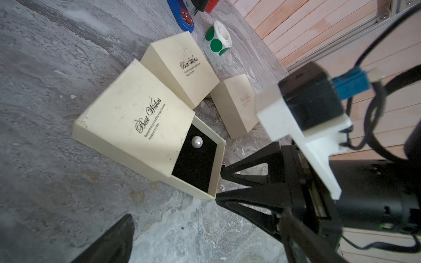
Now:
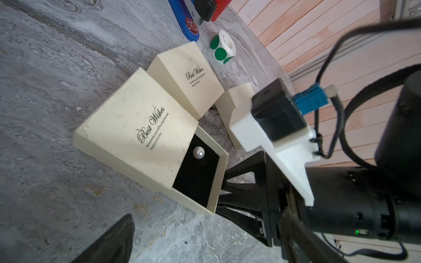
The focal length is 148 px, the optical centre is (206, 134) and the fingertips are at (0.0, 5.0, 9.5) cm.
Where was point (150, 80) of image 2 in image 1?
[146, 72]
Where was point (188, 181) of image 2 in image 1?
[187, 169]
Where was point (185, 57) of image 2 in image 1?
[179, 46]
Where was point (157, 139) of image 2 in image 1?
[155, 129]
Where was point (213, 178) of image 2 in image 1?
[212, 166]
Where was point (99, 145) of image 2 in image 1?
[99, 135]
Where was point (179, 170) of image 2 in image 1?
[178, 159]
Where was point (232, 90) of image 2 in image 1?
[228, 81]
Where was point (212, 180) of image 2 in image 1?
[211, 167]
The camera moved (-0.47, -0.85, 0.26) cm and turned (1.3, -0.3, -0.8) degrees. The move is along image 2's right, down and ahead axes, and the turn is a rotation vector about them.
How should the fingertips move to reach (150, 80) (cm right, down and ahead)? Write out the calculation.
In image 1: (146, 72)
Lens distortion: small
With the camera's turn undone = (146, 72) rotated by (-1.3, 0.3, 0.8) degrees = (148, 75)
Disparity in y = 75 − 80 = -5 px, too small to triangulate
Estimated depth ≈ 14.1 cm
Right of the camera ≈ -5.4 cm
Down from the camera ≈ -4.8 cm
Offset = (right, down, depth) − fingertips = (-5.4, -4.8, 14.1) − (0.0, 5.0, 9.5) = (-5.4, -9.8, 4.6) cm
If I closed now, would that point be between the fingertips? no
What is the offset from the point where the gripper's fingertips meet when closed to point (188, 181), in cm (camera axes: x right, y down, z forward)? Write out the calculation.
In image 1: (187, 169)
Lens distortion: small, but non-square pixels can throw off triangulation
Estimated depth ≈ 15.6 cm
Right of the camera ≈ -1.9 cm
Down from the camera ≈ 4.7 cm
Offset = (right, down, depth) − fingertips = (-1.9, 4.7, 15.6) − (0.0, 5.0, 9.5) = (-1.9, -0.3, 6.1) cm
If I closed now, would that point be between the fingertips? no
